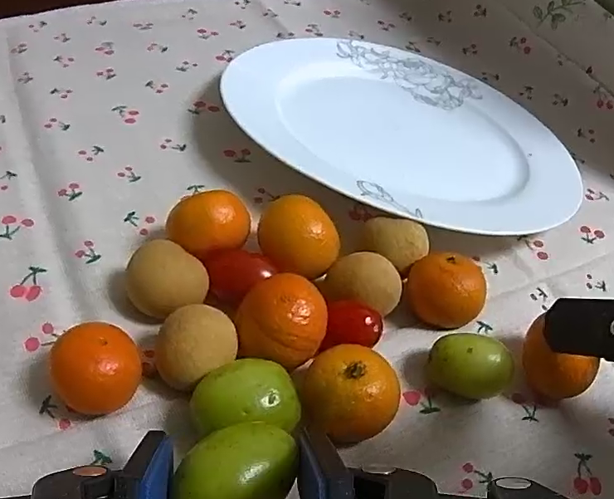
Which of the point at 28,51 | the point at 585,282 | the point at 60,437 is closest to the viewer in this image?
the point at 60,437

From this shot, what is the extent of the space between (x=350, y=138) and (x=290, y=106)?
0.038 meters

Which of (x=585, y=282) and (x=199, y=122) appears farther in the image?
(x=199, y=122)

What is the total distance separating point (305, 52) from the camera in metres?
0.375

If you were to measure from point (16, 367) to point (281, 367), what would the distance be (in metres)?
0.091

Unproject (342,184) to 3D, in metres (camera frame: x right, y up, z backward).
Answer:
(0.015, 0.027, -0.260)

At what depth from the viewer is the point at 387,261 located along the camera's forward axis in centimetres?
23.7

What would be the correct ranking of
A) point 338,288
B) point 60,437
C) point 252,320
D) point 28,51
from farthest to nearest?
point 28,51, point 338,288, point 252,320, point 60,437

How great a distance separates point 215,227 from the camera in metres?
0.229

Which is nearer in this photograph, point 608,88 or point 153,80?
point 153,80

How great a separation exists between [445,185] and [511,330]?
0.089 meters

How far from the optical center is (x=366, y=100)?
1.178 ft

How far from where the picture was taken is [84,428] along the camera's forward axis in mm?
179

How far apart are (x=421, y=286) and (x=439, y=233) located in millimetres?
56

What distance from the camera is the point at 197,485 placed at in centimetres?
12.6

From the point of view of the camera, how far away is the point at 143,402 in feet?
0.623

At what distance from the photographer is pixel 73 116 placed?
11.96 inches

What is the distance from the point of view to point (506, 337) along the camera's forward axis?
24.2cm

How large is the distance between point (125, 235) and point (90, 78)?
13.9 centimetres

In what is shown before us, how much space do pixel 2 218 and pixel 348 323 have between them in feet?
0.501

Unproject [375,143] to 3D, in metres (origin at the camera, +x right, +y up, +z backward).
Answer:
(0.037, 0.056, -0.325)

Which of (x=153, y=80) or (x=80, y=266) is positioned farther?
(x=153, y=80)

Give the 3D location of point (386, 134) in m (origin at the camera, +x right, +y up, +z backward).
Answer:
(0.044, 0.063, -0.336)
